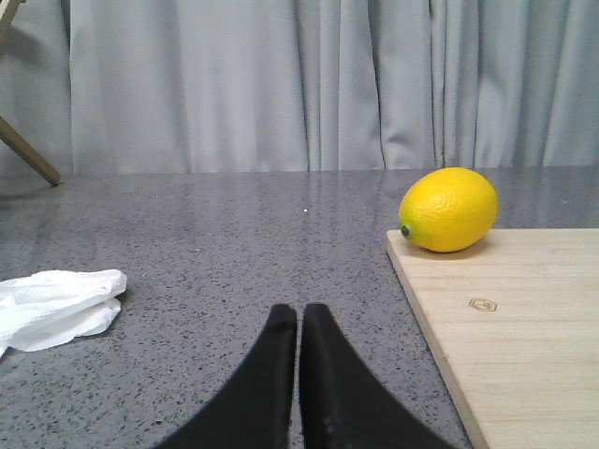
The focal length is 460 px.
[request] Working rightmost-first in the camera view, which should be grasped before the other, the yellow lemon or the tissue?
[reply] the yellow lemon
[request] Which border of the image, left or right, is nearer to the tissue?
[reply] left
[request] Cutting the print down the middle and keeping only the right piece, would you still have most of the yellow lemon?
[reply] yes
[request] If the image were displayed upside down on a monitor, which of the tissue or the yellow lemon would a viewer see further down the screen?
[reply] the yellow lemon
